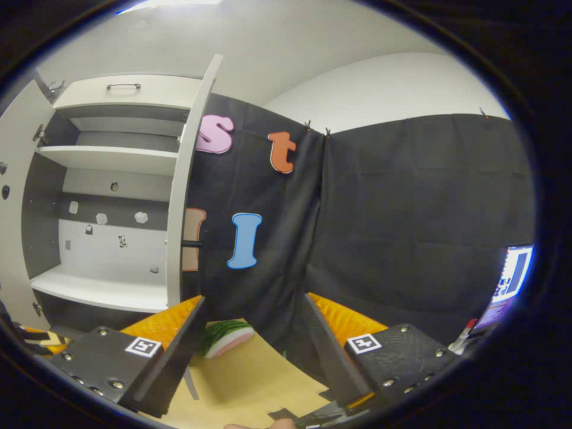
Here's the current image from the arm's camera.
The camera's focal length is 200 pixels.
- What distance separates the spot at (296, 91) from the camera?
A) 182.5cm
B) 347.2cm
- A)
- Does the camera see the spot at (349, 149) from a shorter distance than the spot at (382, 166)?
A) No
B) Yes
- A)
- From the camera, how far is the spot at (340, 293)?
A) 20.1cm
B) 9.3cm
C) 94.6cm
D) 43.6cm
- C)
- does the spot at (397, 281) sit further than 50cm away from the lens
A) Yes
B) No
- A)
